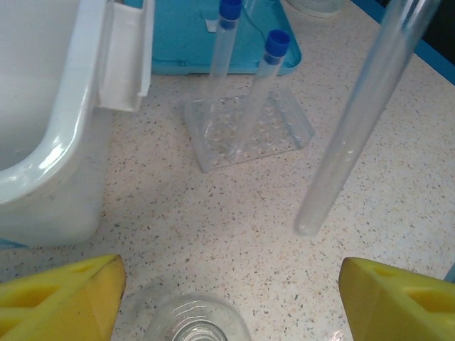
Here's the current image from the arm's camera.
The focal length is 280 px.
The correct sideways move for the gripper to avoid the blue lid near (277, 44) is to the left.
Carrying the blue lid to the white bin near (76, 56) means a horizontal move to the left in the frame.
